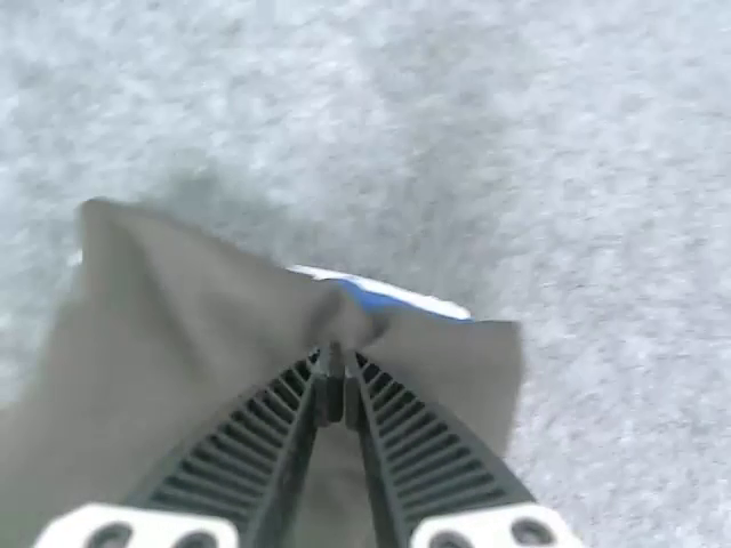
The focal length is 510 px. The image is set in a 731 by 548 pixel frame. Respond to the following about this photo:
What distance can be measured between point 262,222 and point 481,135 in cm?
11.2

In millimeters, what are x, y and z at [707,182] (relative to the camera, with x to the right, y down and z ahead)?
(184, -52, 288)

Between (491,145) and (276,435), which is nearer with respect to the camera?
(276,435)

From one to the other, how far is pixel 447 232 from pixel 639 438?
14.7cm

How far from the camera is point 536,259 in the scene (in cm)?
25.1

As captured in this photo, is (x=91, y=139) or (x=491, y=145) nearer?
(x=91, y=139)

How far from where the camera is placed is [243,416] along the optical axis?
9.9 cm

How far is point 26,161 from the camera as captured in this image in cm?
18.4

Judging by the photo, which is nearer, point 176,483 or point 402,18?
point 176,483

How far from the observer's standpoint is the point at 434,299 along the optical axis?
23.1 cm

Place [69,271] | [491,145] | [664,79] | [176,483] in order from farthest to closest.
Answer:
[664,79]
[491,145]
[69,271]
[176,483]

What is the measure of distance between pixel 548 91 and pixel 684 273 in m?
0.123

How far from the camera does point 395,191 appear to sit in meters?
0.229

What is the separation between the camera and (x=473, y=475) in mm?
84

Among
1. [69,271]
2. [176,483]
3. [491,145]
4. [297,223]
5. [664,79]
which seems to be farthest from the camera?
[664,79]

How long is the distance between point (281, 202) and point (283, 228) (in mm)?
11

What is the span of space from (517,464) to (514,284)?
0.084 metres

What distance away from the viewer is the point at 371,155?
0.226 m

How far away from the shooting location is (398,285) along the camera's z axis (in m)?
0.227

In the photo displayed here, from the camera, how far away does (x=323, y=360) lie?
0.123 m

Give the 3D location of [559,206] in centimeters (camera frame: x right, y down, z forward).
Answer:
(9.1, -3.4, 25.6)

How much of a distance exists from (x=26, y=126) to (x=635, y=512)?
0.318 meters

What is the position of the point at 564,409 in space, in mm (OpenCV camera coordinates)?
(91, 66, 251)
